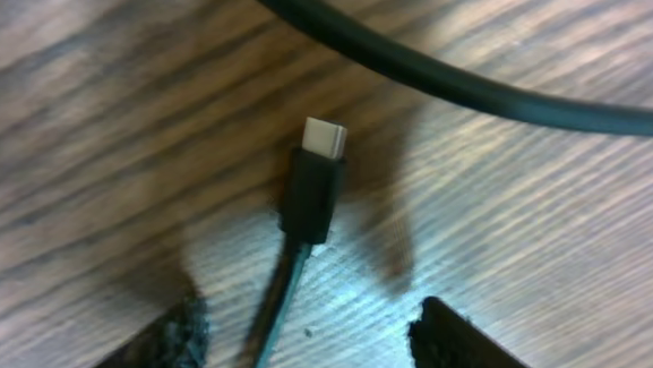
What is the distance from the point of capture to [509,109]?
0.085 m

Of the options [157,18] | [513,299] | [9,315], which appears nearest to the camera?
[157,18]

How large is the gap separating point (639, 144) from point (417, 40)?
0.069 metres

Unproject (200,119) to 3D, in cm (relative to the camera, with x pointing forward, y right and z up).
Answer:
(7.6, -2.6, 1.4)

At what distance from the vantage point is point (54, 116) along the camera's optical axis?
0.071 meters

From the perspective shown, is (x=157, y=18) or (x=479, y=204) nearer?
(x=157, y=18)

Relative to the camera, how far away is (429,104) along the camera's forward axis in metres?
0.083

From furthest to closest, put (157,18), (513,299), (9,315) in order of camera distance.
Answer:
(513,299), (9,315), (157,18)

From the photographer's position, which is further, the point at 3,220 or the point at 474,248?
the point at 474,248

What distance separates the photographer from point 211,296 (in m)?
0.096

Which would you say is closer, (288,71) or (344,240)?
(288,71)

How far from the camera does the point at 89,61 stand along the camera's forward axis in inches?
2.66

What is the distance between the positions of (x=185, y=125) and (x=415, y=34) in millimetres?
51

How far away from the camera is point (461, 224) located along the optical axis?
0.099m

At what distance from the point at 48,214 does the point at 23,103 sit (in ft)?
0.081

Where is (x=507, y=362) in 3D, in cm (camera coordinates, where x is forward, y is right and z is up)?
(6.2, 3.0, -3.0)

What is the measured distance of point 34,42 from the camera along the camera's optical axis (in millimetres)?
65

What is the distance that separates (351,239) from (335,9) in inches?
2.14

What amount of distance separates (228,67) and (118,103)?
0.023 metres

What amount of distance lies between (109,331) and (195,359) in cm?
3.1

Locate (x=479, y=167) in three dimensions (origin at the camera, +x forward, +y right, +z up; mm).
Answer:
(92, 38, 4)

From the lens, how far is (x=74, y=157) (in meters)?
0.075

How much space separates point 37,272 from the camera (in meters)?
0.085
